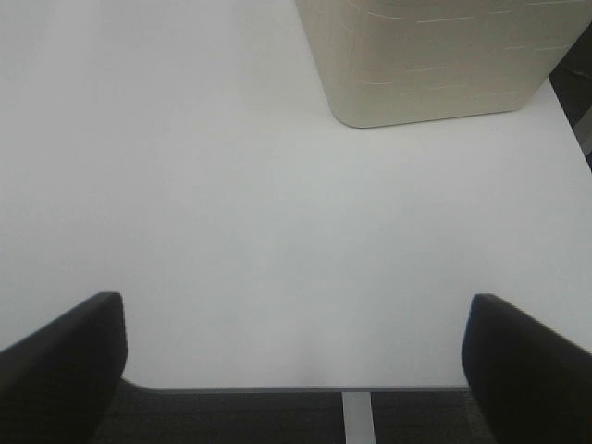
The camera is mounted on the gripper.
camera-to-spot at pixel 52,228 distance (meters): 0.389
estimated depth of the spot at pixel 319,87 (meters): 0.499
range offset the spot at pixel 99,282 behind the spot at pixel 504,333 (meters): 0.263
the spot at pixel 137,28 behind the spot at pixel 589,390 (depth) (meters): 0.464
